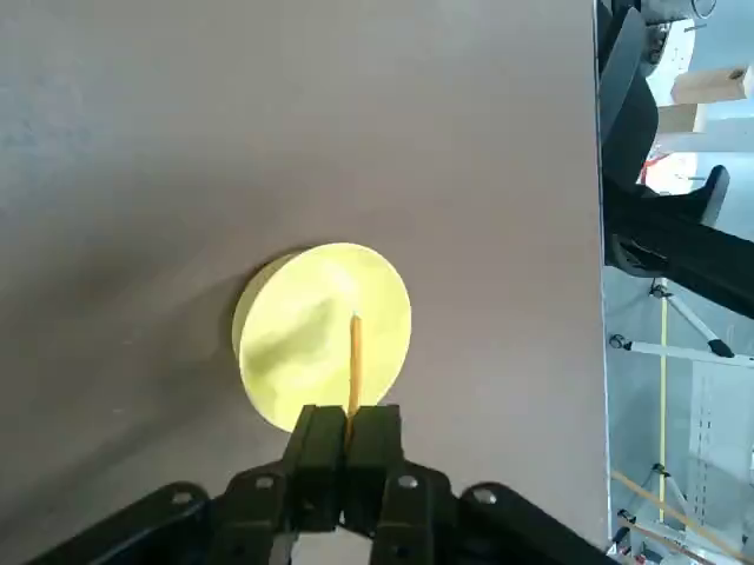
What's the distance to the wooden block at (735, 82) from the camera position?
167 centimetres
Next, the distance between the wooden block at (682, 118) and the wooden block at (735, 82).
35 centimetres
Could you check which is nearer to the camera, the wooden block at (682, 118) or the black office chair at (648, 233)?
The black office chair
